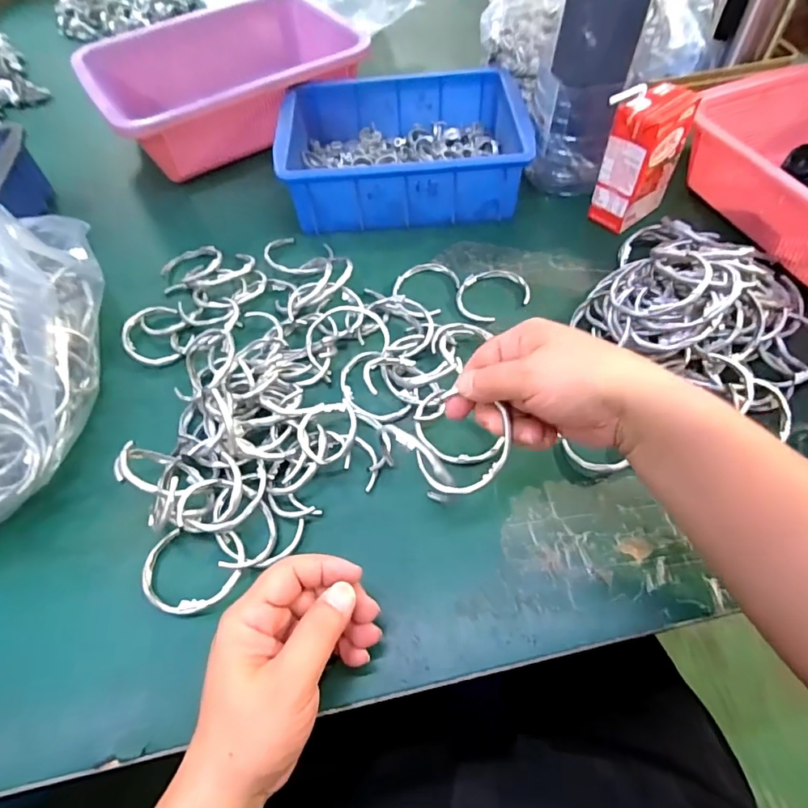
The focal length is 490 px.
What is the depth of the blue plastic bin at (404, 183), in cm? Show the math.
Endpoints: (273, 163), (535, 140)
Real size ≈ 28.0 cm
Size in the image = sqrt((535 - 273)^2 + (163 - 140)^2) = 263 px
Distance from the camera = focal length * real size / size in the image = 490 * 28.0 / 263 = 52.2 cm
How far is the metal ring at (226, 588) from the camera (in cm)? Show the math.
Endpoints: (149, 552), (222, 600)
Real size ≈ 5.7 cm
Size in the image = sqrt((222 - 149)^2 + (600 - 552)^2) = 87 px
Distance from the camera = focal length * real size / size in the image = 490 * 5.7 / 87 = 32.1 cm
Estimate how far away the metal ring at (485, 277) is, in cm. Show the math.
Endpoints: (455, 296), (530, 296)
Real size ≈ 6.8 cm
Size in the image = 530 - 455 = 75 px
Distance from the camera = focal length * real size / size in the image = 490 * 6.8 / 75 = 44.4 cm
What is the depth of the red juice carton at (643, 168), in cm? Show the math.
Endpoints: (660, 83), (618, 233)
Real size ≈ 14.3 cm
Size in the image = sqrt((660 - 618)^2 + (233 - 83)^2) = 156 px
Distance from the camera = focal length * real size / size in the image = 490 * 14.3 / 156 = 44.9 cm
